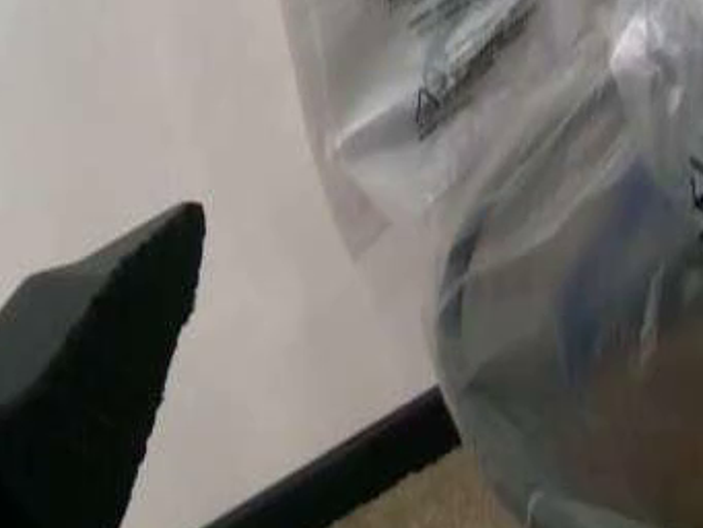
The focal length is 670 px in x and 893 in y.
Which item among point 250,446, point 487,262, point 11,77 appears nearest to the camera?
point 487,262

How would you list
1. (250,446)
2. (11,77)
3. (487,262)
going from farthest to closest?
(250,446) > (11,77) > (487,262)

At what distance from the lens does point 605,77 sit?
262mm

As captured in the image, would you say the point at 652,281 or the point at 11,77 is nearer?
the point at 652,281

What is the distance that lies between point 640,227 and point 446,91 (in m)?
0.176

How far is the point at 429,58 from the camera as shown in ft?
1.358

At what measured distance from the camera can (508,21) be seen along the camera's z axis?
16.93 inches

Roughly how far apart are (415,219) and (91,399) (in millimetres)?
331

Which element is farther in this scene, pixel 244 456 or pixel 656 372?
pixel 244 456

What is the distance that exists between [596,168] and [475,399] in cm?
9.9

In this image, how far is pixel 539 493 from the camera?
0.608 feet

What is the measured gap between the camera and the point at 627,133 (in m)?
0.266

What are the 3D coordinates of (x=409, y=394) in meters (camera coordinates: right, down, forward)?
(0.049, 0.080, 0.550)

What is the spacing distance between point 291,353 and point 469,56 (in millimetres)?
215

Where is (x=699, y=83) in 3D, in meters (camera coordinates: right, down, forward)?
(0.143, -0.055, 0.258)

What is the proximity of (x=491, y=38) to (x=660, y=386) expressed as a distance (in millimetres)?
209

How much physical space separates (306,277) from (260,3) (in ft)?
0.498

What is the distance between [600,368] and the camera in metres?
0.279

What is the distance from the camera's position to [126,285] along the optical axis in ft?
0.319

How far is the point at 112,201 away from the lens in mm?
451

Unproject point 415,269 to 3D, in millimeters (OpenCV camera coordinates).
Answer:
(51, 3, 514)

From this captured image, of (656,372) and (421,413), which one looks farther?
(421,413)

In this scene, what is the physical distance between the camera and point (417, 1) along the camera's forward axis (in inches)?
15.93
